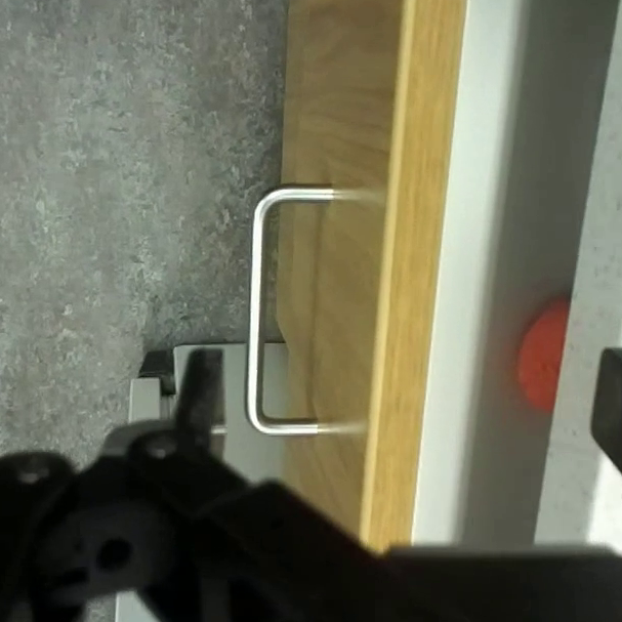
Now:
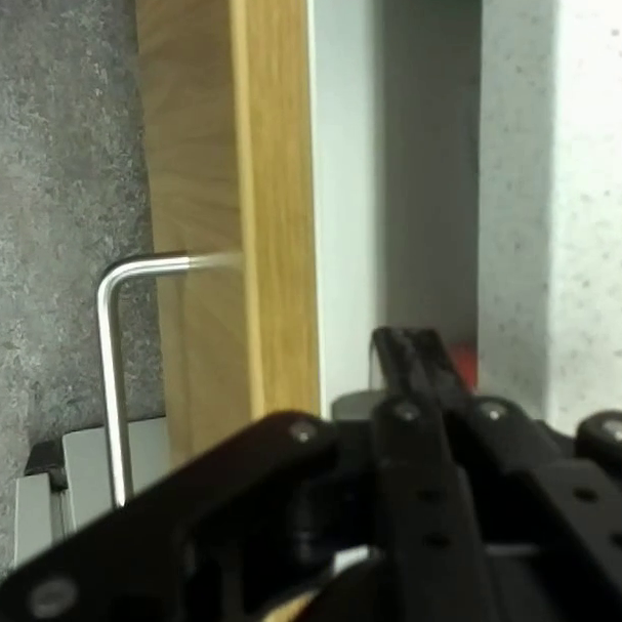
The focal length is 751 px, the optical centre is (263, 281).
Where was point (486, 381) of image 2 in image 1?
[576, 316]
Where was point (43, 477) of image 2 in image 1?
[155, 381]
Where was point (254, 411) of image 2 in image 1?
[379, 319]
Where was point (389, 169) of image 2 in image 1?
[519, 130]
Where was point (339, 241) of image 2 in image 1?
[463, 191]
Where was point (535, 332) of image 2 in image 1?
out of view
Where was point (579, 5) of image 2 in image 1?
out of view
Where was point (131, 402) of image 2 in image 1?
[239, 325]
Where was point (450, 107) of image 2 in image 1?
[584, 78]
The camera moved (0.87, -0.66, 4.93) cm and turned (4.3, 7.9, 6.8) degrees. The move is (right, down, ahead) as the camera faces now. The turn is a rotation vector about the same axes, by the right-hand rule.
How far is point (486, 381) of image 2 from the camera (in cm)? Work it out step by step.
In image 1: (576, 316)
Lens distortion: small
Without the rotation = (576, 316) rotated by (-4.3, -7.9, -6.8) degrees = (467, 340)
Shift in y = 340 - 381 = -41 px
Pixels from centre = 340 - 281 = 59 px
Depth = (focal length × move down - pixels from centre × move ahead) / shift = (751 × (-0.66) - 59 × 4.93) / (-41) = (-495.66 - 290.87) / (-41) = -786.53 / (-41) = 19.2 cm
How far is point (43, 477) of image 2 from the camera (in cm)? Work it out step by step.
In image 1: (155, 381)
Lens distortion: small
Without the rotation = (155, 381) rotated by (-4.3, -7.9, -6.8) degrees = (61, 462)
Shift in x = 61 - 43 = 18 px
Pixels from centre = 61 - 263 = -202 px
Depth = (focal length × move right - pixels from centre × move ahead) / shift = (751 × 0.87 - (-202) × 4.93) / 18 = (653.37 - (-995.86)) / 18 = 1649.23 / 18 = 91.6 cm
